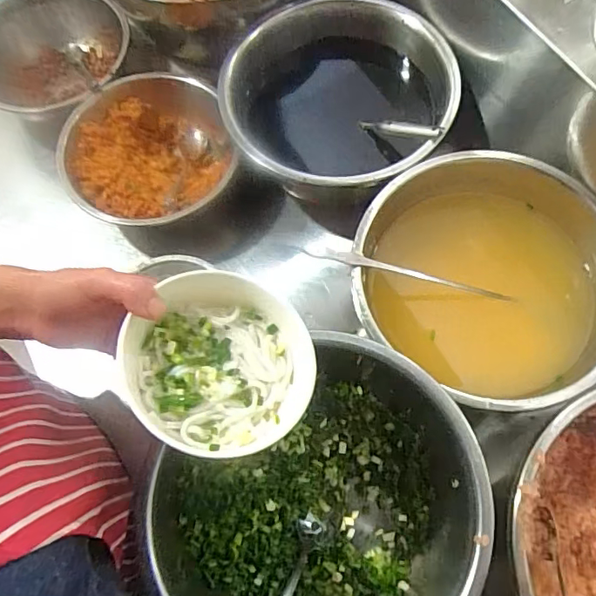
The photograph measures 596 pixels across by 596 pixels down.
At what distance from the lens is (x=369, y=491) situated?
0.519 meters

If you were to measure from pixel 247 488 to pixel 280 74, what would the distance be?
57.3 cm

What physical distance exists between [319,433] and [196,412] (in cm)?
18.1

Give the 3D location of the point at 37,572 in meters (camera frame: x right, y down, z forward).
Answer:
(-0.111, 0.117, 0.216)

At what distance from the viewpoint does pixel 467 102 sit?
2.199ft

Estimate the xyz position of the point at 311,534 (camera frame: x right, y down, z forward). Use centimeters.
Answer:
(1.3, 23.4, 49.3)

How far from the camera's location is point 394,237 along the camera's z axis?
65.8 cm

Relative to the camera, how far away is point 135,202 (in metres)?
0.612

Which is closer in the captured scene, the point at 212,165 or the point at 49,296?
the point at 49,296

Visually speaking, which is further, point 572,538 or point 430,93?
point 430,93

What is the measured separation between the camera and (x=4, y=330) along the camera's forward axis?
370 mm

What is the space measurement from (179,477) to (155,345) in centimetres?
17.2

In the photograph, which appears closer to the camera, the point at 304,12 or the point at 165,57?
the point at 304,12

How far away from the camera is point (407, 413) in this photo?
517mm

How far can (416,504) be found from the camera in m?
0.503

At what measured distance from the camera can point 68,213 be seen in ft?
2.269

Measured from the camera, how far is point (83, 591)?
0.241 metres

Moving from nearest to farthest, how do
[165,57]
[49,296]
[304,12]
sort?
[49,296]
[304,12]
[165,57]

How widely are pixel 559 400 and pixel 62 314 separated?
41.8 centimetres

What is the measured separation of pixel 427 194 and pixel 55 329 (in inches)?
16.85

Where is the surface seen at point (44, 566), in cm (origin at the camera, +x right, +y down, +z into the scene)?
(-11.1, 11.8, 22.3)

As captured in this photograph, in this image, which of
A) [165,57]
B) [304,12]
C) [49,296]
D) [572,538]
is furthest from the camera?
[165,57]

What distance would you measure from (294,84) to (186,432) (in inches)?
23.08
